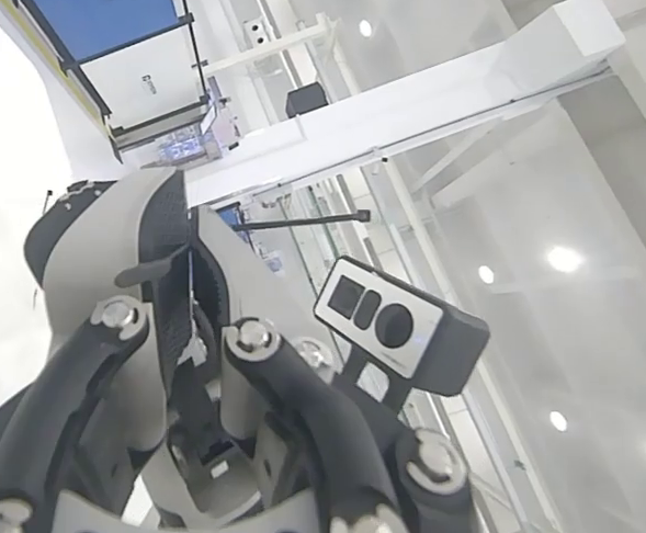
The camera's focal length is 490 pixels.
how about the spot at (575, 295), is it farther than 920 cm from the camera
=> Nope.
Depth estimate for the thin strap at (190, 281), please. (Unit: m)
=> 0.120 m.
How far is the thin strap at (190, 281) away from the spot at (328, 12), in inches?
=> 213.8 in.
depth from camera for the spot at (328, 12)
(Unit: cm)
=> 487.7 cm.
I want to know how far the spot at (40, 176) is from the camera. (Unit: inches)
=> 18.1 in.
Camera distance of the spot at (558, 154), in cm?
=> 383.8 cm.
